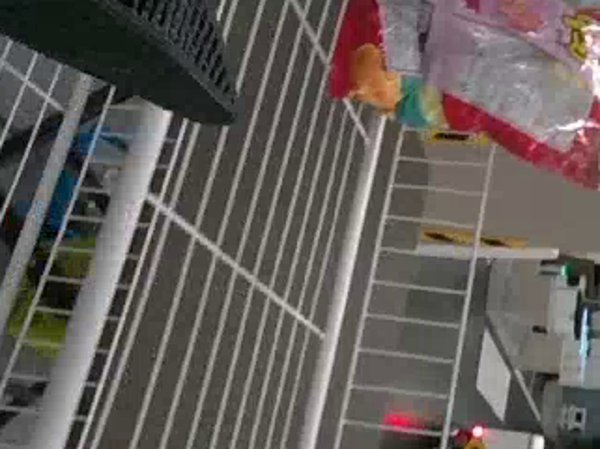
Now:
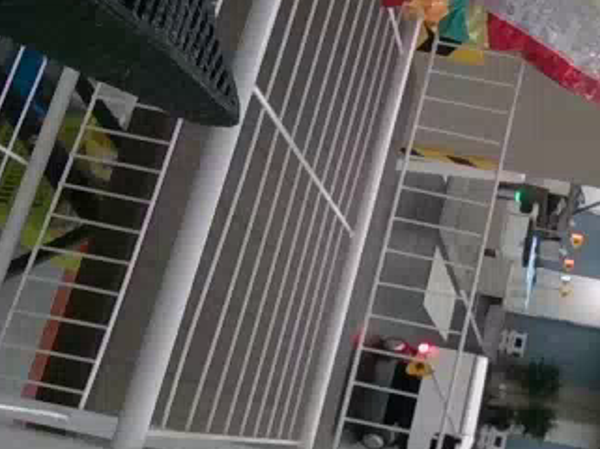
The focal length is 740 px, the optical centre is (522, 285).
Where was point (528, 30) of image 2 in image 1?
[484, 107]
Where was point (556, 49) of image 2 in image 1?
[516, 125]
